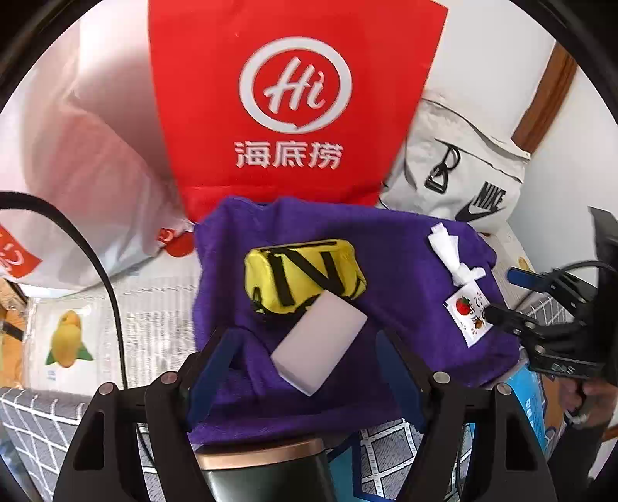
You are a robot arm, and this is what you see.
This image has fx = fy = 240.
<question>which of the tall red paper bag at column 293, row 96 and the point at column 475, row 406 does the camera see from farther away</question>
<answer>The tall red paper bag at column 293, row 96.</answer>
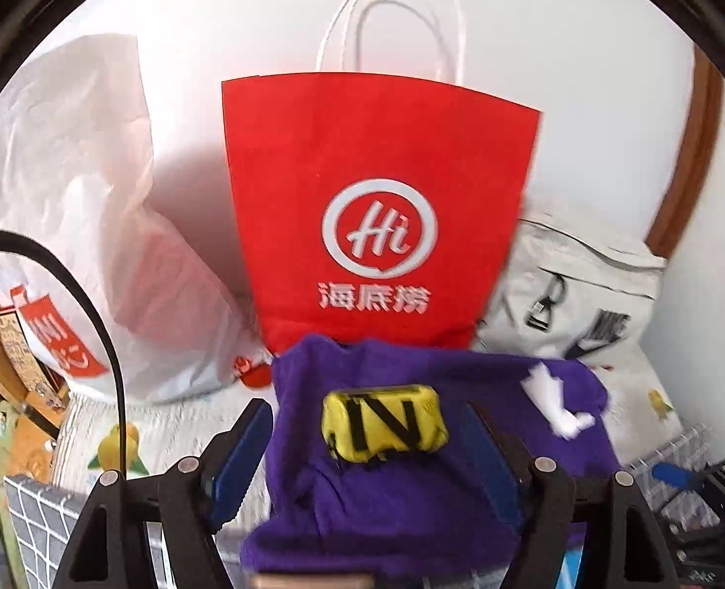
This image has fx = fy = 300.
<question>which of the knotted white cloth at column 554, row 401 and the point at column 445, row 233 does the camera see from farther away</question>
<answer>The knotted white cloth at column 554, row 401.</answer>
